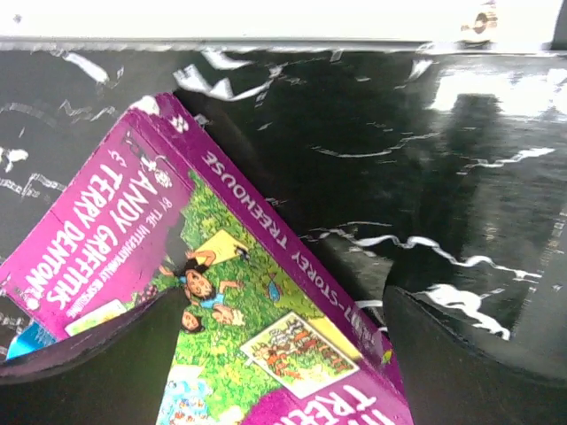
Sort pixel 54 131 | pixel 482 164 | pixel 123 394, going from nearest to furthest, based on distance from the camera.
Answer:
pixel 123 394
pixel 482 164
pixel 54 131

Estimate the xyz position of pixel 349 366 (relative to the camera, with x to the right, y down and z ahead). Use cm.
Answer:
(2.6, 6.3, 14.6)

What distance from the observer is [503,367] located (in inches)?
2.65

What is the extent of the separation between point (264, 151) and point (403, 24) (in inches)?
2.55

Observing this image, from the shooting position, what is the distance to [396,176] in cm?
13.1

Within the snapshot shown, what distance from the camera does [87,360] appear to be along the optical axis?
73mm

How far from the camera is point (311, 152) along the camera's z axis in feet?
0.439

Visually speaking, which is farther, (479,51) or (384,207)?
(384,207)

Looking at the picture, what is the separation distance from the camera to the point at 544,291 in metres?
0.142

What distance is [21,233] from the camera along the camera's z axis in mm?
208

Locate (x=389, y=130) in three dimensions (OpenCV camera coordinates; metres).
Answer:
(0.036, -0.030, 0.123)

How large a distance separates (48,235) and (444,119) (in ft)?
0.531

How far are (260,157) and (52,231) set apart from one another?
9.3cm

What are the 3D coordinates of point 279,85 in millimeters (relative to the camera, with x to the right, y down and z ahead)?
(-3, -47, 124)

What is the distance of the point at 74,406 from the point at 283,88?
0.358ft

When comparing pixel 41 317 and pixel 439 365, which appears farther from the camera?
pixel 41 317

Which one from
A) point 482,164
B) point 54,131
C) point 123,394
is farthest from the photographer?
point 54,131

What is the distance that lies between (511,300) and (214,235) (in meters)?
0.128

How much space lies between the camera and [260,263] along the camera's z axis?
134 mm

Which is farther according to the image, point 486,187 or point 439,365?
point 486,187

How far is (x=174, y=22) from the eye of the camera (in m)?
0.121

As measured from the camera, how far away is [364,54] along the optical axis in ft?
0.368

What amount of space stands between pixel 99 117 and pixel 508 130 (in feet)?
0.524
